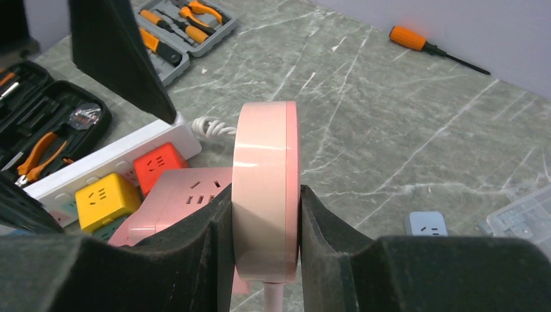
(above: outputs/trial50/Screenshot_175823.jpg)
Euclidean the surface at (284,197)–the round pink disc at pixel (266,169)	1.4 centimeters
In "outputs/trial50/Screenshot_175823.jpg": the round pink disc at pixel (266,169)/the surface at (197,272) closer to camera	the surface at (197,272)
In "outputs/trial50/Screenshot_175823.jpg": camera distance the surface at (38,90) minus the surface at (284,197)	40.0 centimeters
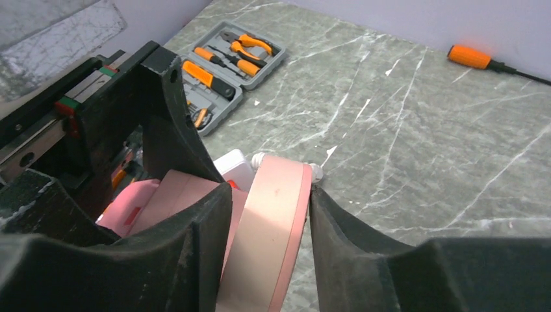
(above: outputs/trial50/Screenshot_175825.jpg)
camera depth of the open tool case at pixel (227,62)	59.1 centimeters
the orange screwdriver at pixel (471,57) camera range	48.0 centimeters
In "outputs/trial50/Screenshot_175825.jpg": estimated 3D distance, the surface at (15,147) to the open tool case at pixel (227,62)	52.8 centimeters
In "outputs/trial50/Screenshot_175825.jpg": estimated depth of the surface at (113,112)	13.3 centimeters
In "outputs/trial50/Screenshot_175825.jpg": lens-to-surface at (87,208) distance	15.5 centimeters
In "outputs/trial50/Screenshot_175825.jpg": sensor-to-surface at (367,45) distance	56.3 centimeters
